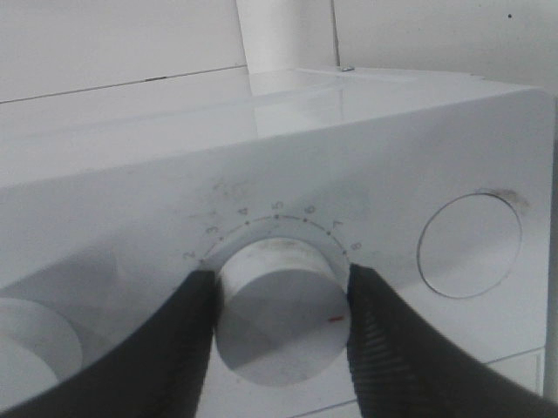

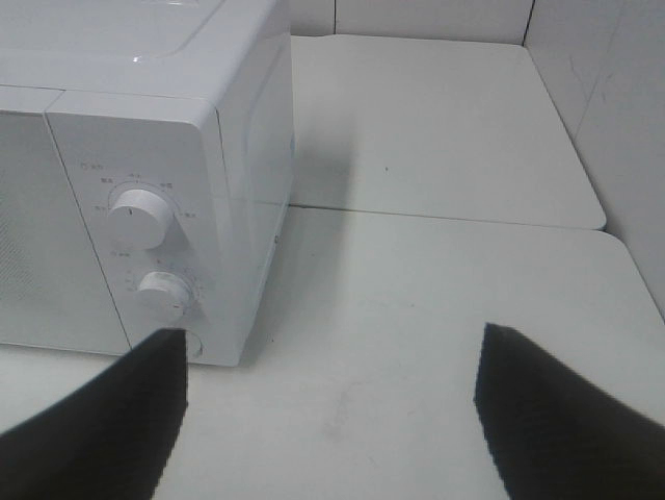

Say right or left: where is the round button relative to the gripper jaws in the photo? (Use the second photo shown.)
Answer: Left.
